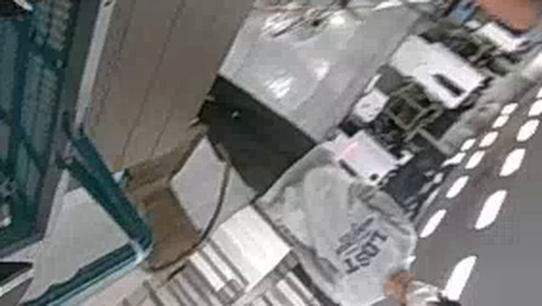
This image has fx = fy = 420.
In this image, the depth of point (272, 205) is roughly 189.7 centimetres.
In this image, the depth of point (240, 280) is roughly 496.9 centimetres.
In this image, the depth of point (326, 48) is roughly 364.9 centimetres.
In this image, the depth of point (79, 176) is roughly 32.5 centimetres.
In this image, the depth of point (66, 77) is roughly 29.0 centimetres.
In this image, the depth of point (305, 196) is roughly 183.0 centimetres.
